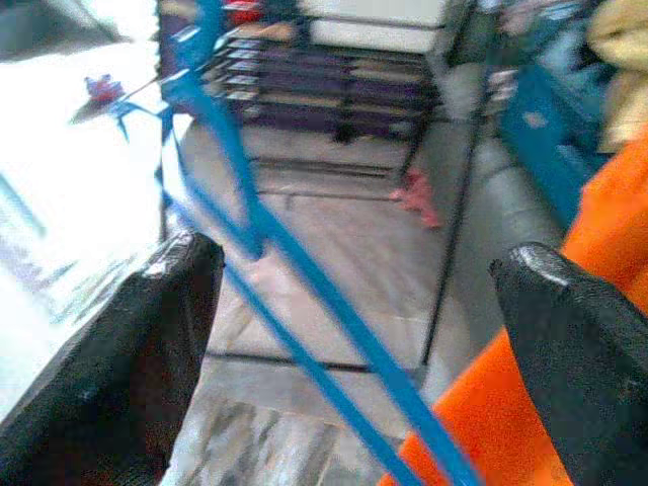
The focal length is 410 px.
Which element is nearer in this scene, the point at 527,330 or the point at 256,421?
the point at 527,330

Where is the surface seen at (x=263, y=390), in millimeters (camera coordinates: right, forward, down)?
(-130, 880, 329)

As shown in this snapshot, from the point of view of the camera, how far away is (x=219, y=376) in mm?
901

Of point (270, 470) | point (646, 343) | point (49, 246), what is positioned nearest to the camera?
point (646, 343)

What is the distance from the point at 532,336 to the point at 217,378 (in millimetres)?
909

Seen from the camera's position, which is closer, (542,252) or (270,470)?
(542,252)

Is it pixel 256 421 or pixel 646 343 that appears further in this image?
pixel 256 421

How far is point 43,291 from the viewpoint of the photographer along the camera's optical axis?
1034mm

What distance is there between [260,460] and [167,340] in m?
0.83

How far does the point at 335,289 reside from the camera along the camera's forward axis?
135mm

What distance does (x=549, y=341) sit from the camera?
78 millimetres

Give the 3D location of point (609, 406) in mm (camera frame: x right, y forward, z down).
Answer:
(43, 62, 26)

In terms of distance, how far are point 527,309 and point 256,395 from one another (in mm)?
872

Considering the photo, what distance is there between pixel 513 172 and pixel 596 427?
818 millimetres

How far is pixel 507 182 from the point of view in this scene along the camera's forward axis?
2.616 feet

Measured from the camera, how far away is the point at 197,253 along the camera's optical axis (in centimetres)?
8.4

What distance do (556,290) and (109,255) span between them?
1.24m

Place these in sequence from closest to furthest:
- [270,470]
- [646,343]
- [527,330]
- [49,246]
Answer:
[646,343], [527,330], [270,470], [49,246]

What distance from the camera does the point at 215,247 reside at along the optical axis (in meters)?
0.09

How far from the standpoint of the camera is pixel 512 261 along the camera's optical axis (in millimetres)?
93

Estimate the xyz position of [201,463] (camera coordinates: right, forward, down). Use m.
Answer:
(-0.233, 0.779, 0.432)

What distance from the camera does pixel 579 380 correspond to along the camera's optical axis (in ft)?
0.23

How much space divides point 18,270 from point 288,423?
0.83 m
